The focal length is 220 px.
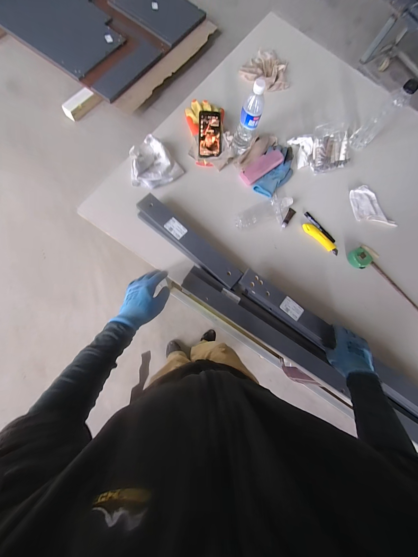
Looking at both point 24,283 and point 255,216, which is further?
point 24,283

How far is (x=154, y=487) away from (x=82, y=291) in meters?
1.452

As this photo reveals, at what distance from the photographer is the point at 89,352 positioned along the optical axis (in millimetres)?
398

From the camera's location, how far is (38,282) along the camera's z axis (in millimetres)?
1379

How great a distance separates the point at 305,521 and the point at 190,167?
0.827 metres

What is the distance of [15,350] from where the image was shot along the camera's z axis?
1306 millimetres

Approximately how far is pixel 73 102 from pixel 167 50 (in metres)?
0.895

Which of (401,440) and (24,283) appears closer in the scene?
(401,440)

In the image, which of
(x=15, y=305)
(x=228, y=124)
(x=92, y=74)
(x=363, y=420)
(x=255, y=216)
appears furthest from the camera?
(x=92, y=74)

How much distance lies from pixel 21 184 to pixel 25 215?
235 millimetres

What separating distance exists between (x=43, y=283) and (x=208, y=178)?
1.269 metres

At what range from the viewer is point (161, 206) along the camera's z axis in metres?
0.661

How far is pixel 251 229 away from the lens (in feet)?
2.380

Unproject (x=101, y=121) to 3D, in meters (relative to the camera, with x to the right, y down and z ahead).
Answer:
(-0.792, -1.160, 1.620)

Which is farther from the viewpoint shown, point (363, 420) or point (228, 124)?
point (228, 124)

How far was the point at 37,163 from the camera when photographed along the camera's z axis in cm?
155.8

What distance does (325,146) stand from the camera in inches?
31.12

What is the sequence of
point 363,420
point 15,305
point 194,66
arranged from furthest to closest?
point 194,66 > point 15,305 > point 363,420

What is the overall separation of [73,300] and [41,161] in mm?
1051

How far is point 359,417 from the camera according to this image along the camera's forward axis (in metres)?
0.442

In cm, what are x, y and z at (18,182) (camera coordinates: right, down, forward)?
(-131.2, -65.9, 151.3)

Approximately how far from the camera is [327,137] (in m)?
0.786

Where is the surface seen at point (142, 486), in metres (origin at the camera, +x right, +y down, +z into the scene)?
(-0.057, 0.178, 0.188)
